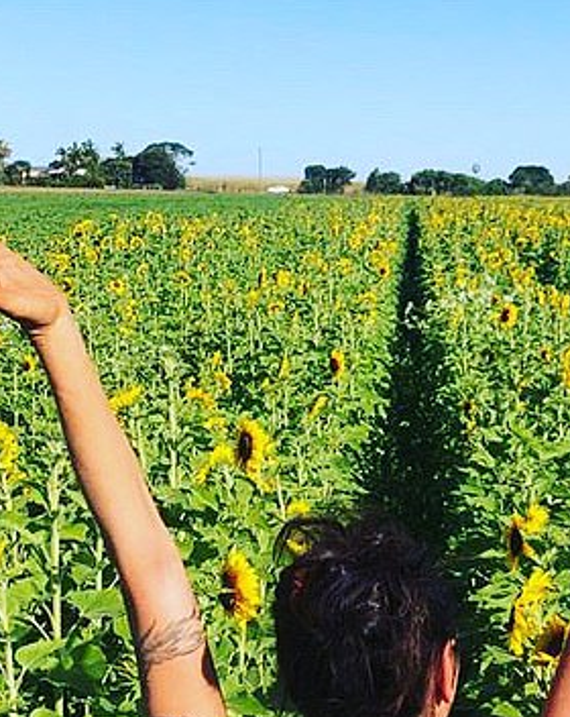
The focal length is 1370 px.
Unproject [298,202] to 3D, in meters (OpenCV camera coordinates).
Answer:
(0.66, -7.20, 64.70)

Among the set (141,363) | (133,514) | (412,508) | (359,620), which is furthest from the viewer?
(141,363)

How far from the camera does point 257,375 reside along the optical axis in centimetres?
1304

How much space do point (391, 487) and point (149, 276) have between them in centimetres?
1218

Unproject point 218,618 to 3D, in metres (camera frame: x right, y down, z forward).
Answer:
(-0.23, 0.91, 4.75)

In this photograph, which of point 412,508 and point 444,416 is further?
point 444,416

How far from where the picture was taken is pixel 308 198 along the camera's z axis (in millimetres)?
73697

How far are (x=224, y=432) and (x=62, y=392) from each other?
22.3 feet

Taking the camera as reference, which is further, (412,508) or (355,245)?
(355,245)

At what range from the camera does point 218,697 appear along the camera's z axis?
6.82 ft

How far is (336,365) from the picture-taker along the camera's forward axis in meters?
10.9

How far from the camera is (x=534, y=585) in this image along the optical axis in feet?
14.3

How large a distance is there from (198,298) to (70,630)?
1225cm

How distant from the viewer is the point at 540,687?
14.3 feet

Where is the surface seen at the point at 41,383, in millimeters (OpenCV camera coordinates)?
(-2091, 232, 12057)

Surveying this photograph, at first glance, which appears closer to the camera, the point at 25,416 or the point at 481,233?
the point at 25,416

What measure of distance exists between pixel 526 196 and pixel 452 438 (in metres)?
66.8

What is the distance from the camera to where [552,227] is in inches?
1413

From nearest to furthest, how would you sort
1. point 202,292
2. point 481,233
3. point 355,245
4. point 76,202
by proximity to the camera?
point 202,292 < point 355,245 < point 481,233 < point 76,202

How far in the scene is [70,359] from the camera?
7.30 ft

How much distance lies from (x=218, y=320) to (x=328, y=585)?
14.3 metres

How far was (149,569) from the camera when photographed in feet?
6.98

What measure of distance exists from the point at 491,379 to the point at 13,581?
7.35 m
